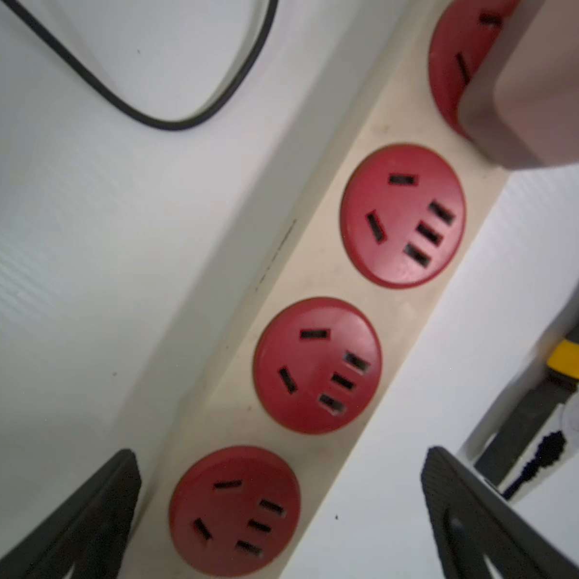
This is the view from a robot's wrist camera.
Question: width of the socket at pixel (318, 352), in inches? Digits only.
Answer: 1.4

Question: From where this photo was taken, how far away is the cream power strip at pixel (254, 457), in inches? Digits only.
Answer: 3.4

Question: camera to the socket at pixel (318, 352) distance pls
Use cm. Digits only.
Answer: 8.5

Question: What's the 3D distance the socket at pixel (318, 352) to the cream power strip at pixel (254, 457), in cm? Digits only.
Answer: 3.1

